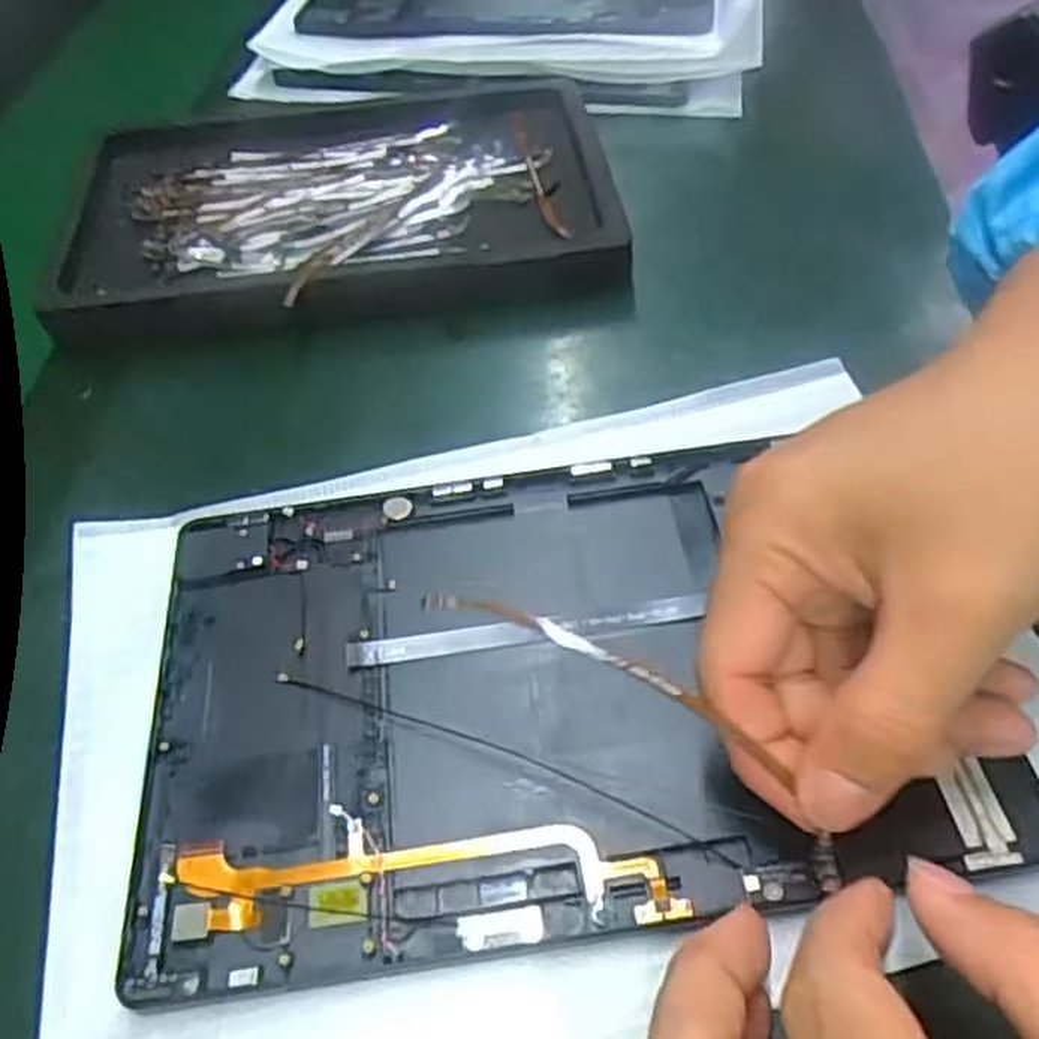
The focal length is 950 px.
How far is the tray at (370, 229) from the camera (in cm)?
43.4
